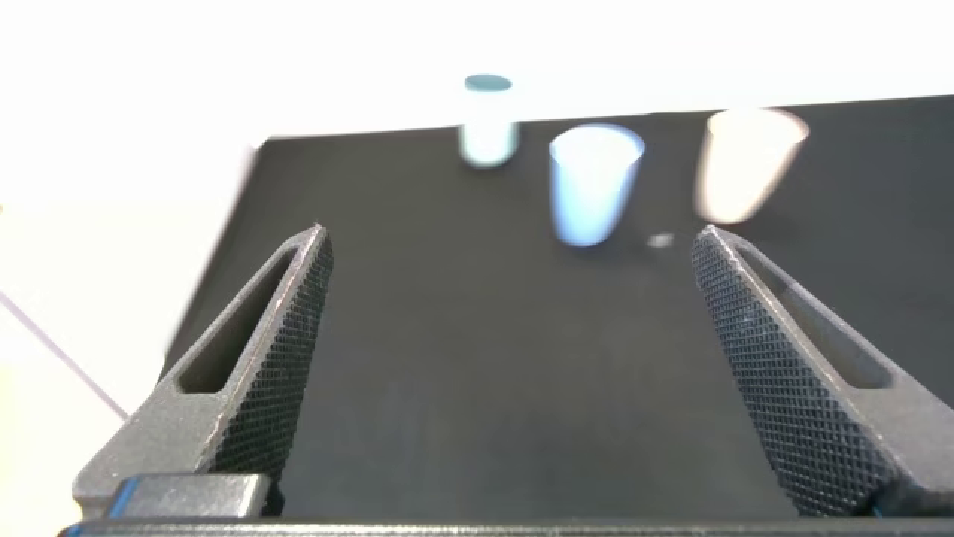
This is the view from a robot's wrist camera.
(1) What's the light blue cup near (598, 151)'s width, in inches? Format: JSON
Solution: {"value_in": 3.0}
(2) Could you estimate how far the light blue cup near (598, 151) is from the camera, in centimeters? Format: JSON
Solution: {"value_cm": 47.6}
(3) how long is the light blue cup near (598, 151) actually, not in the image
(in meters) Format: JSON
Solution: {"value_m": 0.120}
